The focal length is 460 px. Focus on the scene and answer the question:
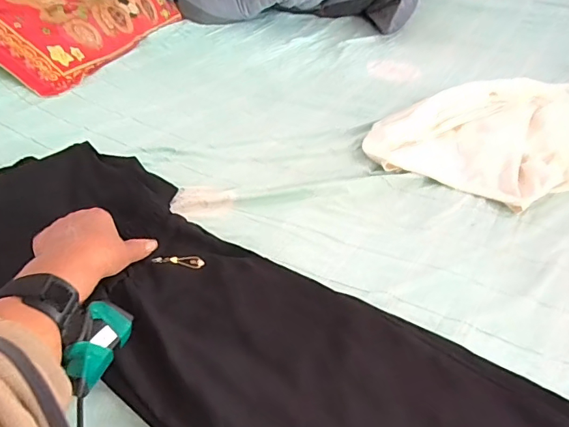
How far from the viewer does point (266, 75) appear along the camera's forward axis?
0.947m

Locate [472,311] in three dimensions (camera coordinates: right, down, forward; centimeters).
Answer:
(19.5, 10.5, 51.2)

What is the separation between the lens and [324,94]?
0.886m

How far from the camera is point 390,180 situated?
67.2 cm

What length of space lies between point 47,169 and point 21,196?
0.169ft

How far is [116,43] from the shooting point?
95.3 centimetres

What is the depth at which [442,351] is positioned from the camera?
0.456 meters

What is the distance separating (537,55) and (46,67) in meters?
1.001

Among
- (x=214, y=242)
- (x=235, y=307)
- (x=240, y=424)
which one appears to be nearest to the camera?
(x=240, y=424)

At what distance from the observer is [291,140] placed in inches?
30.24

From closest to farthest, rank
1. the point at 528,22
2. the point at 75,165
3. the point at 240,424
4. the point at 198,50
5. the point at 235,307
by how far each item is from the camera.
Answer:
the point at 240,424 → the point at 235,307 → the point at 75,165 → the point at 198,50 → the point at 528,22

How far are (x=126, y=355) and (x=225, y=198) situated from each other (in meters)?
0.273

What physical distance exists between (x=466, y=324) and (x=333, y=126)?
0.413 metres

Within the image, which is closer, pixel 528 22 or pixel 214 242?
pixel 214 242

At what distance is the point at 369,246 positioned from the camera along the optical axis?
1.924 feet

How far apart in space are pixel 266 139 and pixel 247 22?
18.72 inches

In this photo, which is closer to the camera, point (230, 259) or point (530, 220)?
point (230, 259)

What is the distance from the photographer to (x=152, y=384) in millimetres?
387

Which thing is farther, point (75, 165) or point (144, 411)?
point (75, 165)

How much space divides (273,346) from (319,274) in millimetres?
120

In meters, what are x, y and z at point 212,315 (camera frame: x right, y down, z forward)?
(-0.074, 0.103, 0.458)

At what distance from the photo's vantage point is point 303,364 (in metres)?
0.434

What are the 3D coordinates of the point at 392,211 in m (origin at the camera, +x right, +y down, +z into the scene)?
(0.141, -0.001, 0.638)
